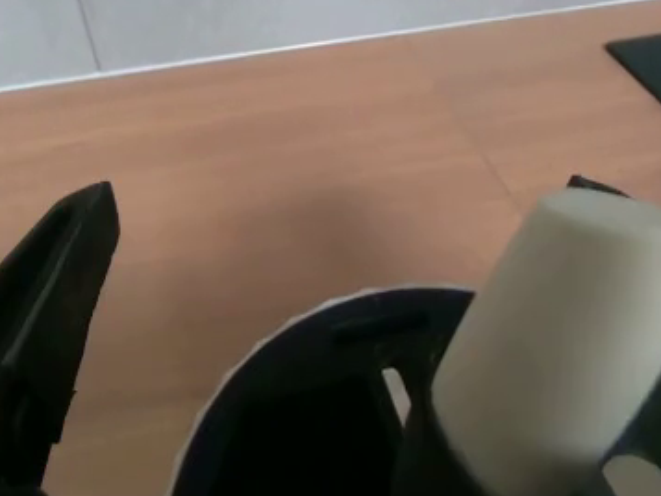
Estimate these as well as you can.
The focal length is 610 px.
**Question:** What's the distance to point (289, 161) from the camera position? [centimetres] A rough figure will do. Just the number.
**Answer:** 51

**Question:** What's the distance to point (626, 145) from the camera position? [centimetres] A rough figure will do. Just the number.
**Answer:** 57

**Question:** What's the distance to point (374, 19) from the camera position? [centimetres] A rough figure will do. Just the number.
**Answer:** 62

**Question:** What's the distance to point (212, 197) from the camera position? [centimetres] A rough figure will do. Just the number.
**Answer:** 48

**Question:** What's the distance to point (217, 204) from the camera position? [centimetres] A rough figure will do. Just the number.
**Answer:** 47

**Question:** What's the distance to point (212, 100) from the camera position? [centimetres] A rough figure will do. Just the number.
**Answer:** 56

